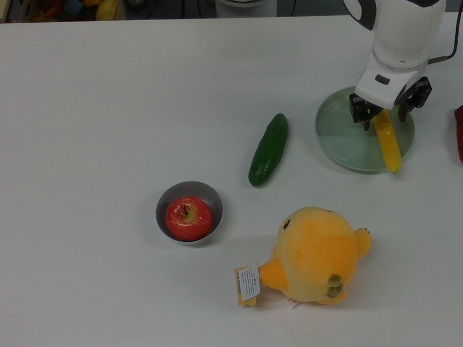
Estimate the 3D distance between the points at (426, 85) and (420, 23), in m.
0.226
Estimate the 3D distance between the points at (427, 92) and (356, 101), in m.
0.128
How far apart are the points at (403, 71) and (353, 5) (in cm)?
12.0
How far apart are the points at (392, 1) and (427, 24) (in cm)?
5.8
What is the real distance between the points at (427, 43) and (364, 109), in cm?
23.2
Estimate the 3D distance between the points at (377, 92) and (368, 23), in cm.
10.0
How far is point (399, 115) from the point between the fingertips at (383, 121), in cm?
3.2
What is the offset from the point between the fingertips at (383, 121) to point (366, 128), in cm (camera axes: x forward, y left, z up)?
-1.1, 3.6, -1.5
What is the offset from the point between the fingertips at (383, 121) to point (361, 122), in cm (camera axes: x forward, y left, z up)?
-2.2, 4.6, -0.4
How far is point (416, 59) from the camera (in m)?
0.701
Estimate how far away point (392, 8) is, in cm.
62.8
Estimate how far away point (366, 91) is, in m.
0.730
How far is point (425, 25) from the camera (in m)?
0.634
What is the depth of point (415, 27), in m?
0.634
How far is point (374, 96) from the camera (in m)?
0.727
